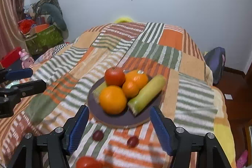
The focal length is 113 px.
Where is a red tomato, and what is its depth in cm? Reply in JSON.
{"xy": [114, 76], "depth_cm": 26.0}
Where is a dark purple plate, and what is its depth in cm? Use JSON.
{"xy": [111, 120], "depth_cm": 23.9}
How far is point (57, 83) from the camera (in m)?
0.353
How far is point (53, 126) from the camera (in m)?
0.231
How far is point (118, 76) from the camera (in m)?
0.260
